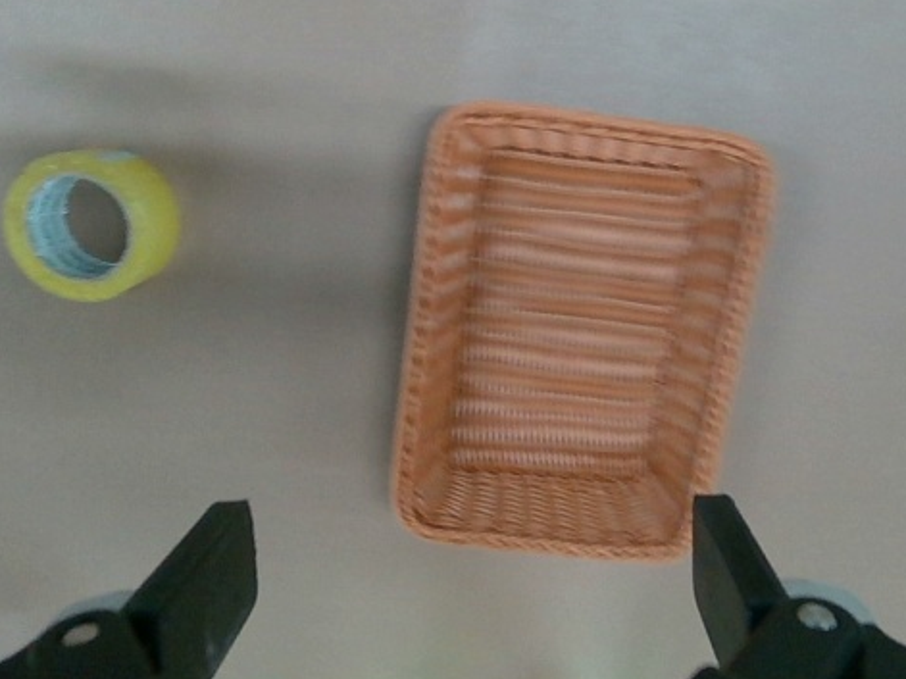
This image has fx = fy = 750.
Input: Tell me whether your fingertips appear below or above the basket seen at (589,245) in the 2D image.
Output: In the 2D image, the fingertips are below the basket seen at (589,245).
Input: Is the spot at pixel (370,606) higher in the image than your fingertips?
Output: Nope.
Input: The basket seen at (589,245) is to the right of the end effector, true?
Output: yep
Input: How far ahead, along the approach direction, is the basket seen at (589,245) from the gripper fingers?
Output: Something like 17.0 in.
